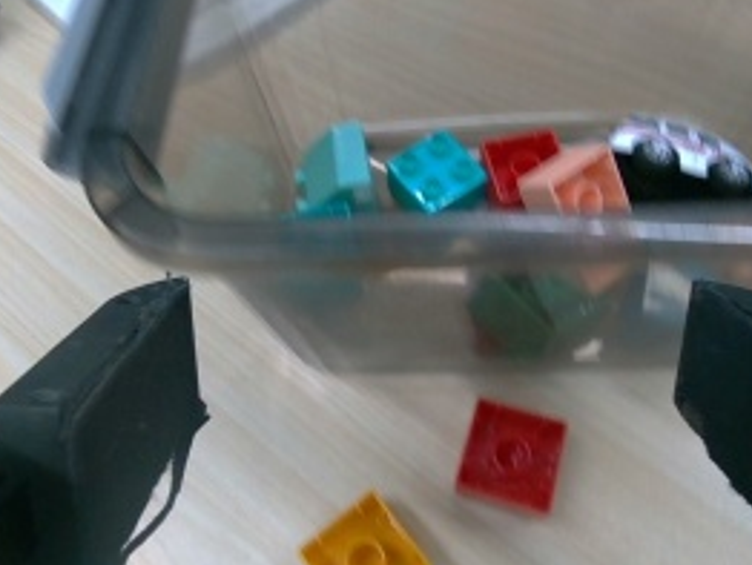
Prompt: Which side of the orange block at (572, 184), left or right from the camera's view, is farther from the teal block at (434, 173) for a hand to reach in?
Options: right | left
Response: right

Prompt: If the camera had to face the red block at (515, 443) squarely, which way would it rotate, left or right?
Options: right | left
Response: right

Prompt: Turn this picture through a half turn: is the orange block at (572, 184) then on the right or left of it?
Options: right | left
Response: left

